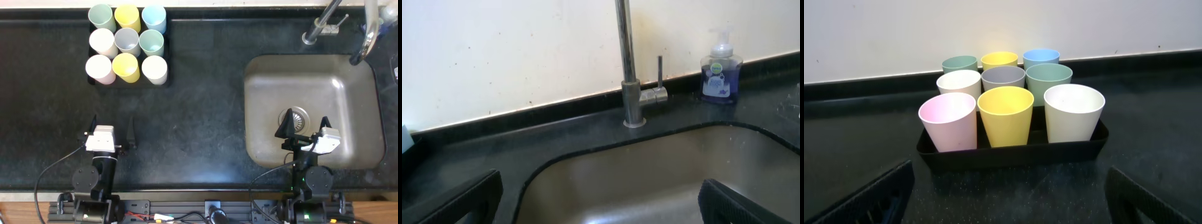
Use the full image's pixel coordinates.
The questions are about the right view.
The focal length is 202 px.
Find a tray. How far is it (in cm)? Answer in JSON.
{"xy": [1012, 155], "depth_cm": 26.6}
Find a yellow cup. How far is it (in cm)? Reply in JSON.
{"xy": [1005, 115], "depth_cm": 23.6}
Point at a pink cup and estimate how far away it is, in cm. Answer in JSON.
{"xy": [949, 122], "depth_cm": 23.9}
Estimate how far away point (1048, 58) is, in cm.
41.7
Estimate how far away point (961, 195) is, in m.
0.253
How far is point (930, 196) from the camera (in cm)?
25.6
